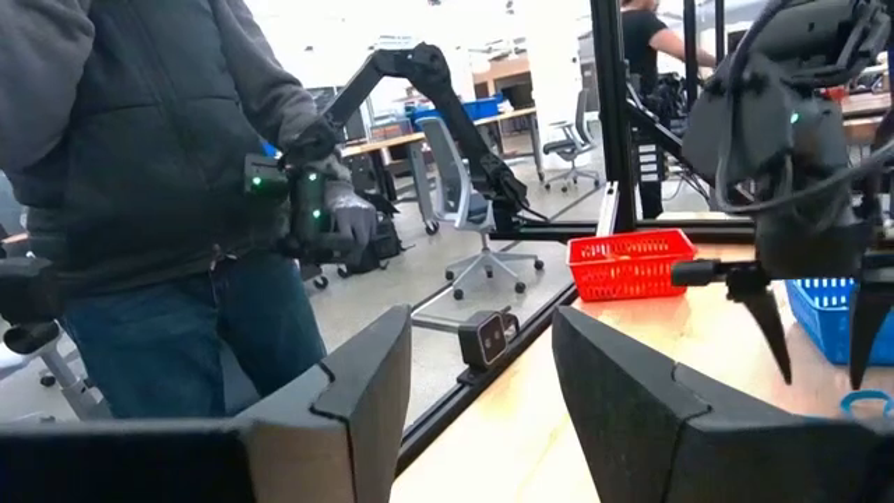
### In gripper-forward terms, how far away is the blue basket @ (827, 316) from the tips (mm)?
234 millimeters along the approach axis.

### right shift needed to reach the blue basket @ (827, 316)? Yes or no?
Yes.

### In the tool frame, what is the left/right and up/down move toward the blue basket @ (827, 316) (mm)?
Move 306 millimeters right and 129 millimeters down.

